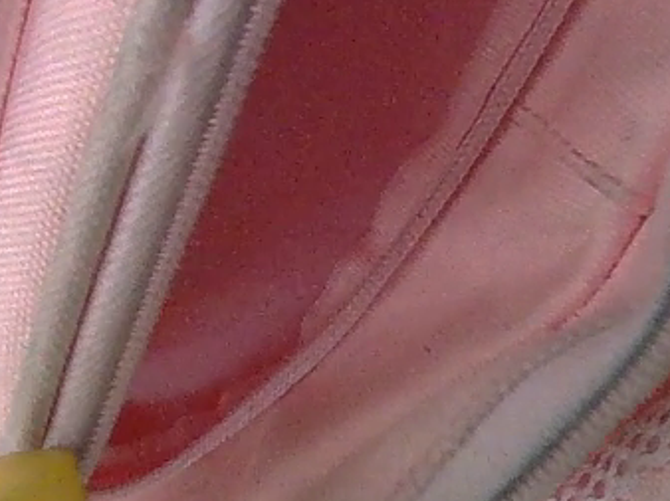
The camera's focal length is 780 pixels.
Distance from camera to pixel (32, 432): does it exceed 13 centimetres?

No.

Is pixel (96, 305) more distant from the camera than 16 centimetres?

No.

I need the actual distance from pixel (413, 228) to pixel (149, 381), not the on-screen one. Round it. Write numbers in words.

Four centimetres.

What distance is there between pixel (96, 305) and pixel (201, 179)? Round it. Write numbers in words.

Two centimetres.

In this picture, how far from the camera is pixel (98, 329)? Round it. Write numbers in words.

Nine centimetres.

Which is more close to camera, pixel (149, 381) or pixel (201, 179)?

Pixel (201, 179).

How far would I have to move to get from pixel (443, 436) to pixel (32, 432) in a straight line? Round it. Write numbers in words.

Five centimetres.

